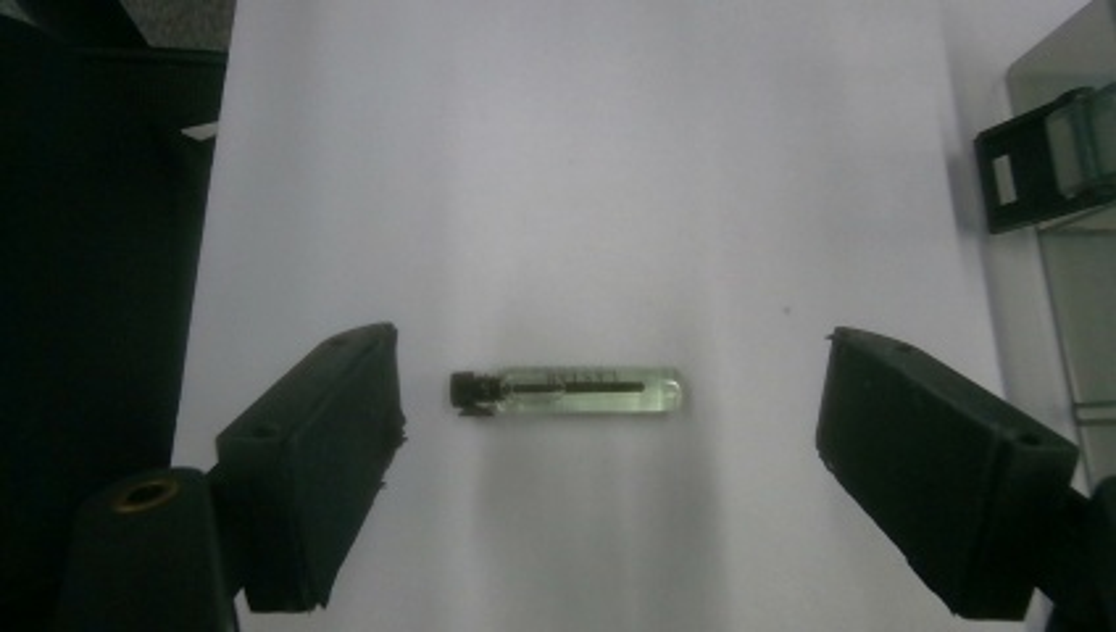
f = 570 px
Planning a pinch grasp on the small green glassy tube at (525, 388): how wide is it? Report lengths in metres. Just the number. 0.010
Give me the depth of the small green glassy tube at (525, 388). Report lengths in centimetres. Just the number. 13.1
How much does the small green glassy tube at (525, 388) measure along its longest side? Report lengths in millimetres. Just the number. 53
